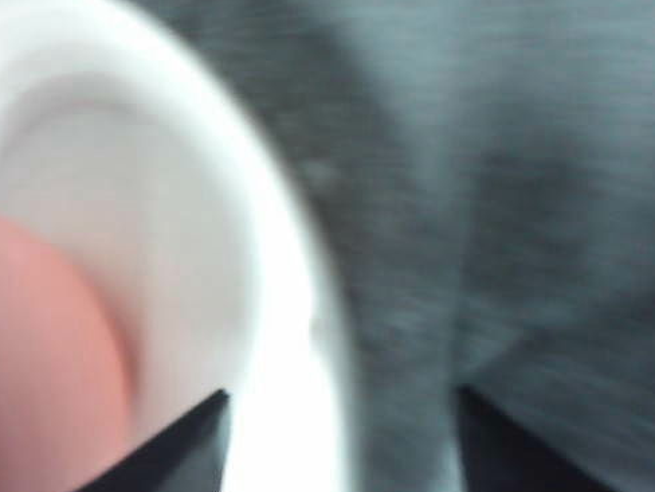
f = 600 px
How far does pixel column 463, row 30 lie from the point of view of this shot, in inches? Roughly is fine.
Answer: Around 4 inches
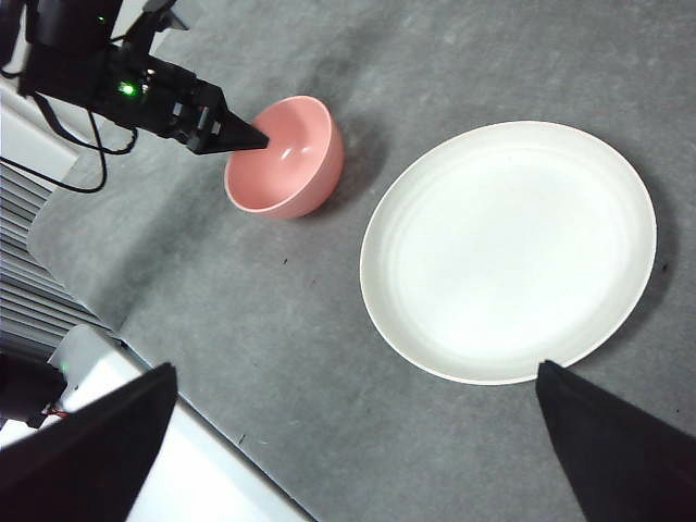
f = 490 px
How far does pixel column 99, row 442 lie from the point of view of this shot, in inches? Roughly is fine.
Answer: Around 4 inches
